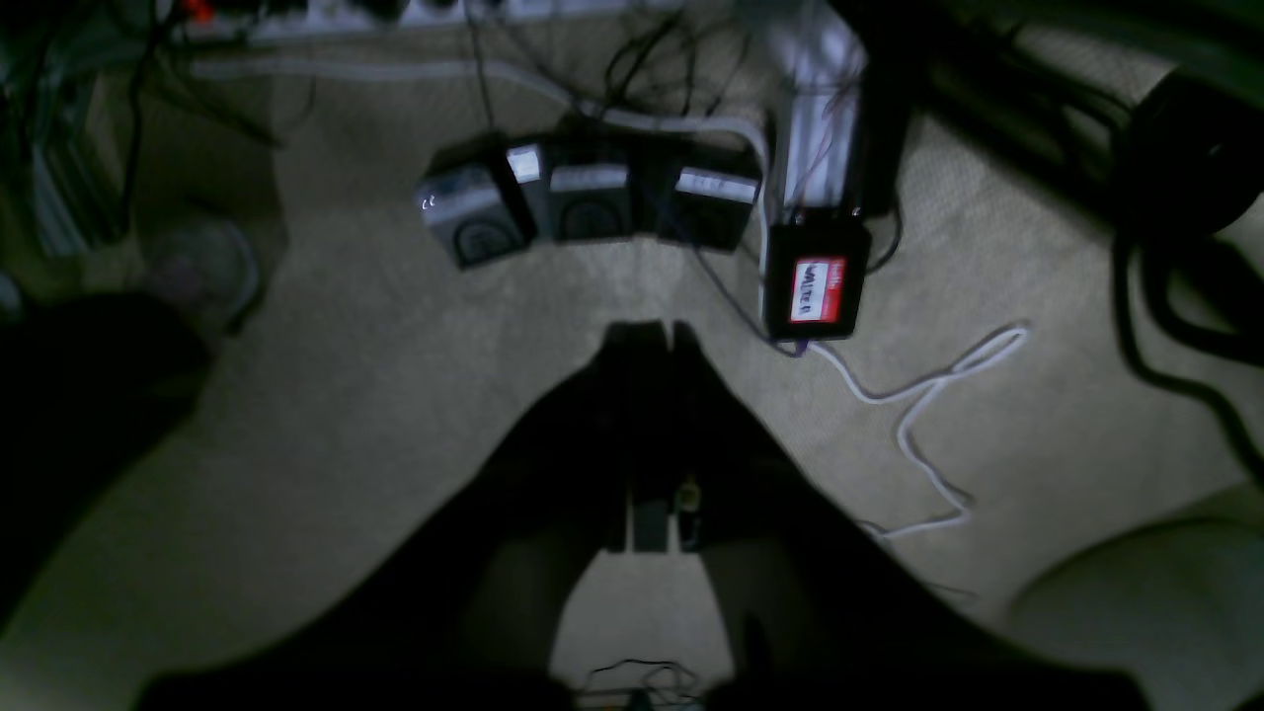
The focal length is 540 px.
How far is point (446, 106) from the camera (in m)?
0.56
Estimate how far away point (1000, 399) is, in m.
0.76
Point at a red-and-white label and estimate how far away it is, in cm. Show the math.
Pixel: (818, 270)
Opposite edges: (815, 322), (820, 258)
Size in pixels = sqrt((820 - 815)**2 + (322 - 258)**2) = 64 px
Physical size ~ 6.9 cm
Distance = focal length * physical size / size in pixels = 540 * 6.9 / 64 = 58.2 cm
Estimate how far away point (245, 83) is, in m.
0.55
